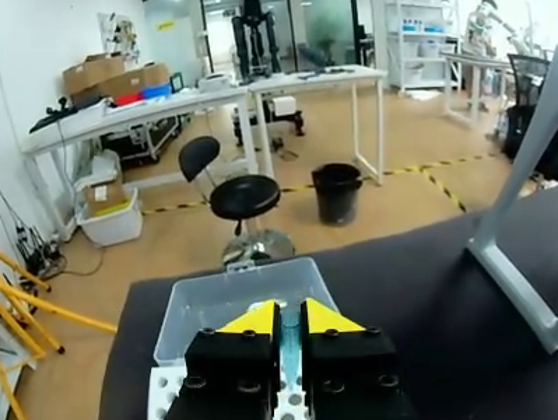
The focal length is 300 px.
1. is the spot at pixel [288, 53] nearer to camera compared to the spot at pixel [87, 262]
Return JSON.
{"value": false}
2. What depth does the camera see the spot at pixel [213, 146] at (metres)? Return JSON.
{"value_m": 1.3}
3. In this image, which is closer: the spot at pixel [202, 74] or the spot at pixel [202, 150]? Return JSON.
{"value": "spot at pixel [202, 150]"}
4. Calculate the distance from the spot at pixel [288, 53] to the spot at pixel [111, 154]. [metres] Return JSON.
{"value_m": 4.0}
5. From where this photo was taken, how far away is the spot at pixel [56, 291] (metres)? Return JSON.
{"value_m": 1.4}
